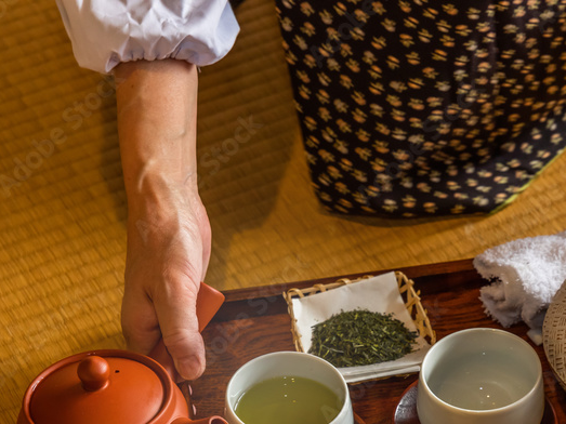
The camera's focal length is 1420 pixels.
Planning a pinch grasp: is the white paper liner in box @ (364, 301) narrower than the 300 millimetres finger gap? Yes
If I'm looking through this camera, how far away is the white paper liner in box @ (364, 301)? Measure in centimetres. 112.6 centimetres
